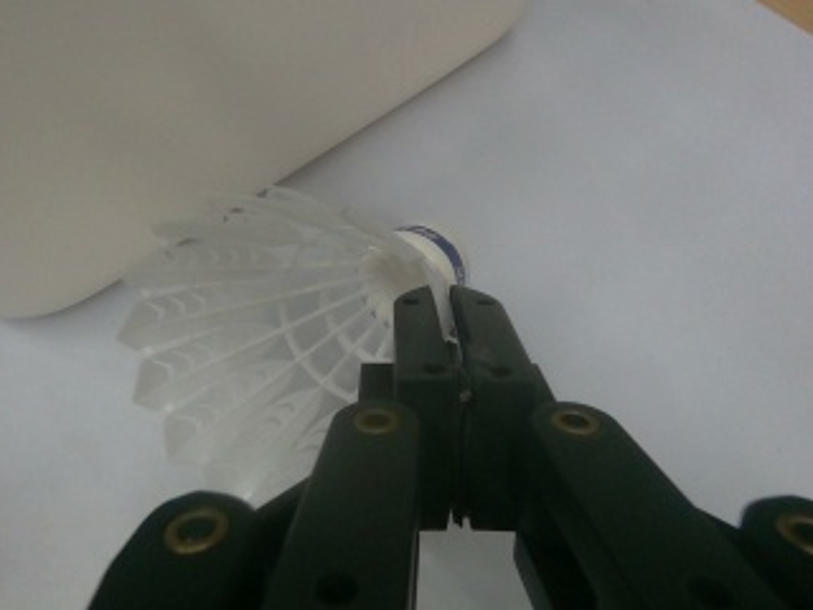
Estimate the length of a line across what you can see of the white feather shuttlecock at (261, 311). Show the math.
Physical size ≈ 8.0 cm
Endpoints: (165, 436), (341, 209)
Size in the image = √((341 − 165)² + (436 − 209)²) = 287 px
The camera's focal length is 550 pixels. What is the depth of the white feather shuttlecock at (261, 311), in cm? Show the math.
Depth = focal length × physical size ÷ size in the image = 550 × 8.0 ÷ 287 = 15.3 cm
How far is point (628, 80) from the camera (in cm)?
23.8
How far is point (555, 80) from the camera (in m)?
0.23
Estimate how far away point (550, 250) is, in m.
0.20
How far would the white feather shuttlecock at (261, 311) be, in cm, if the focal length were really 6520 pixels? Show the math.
Depth = focal length × physical size ÷ size in the image = 6520 × 8.0 ÷ 287 = 181.7 cm
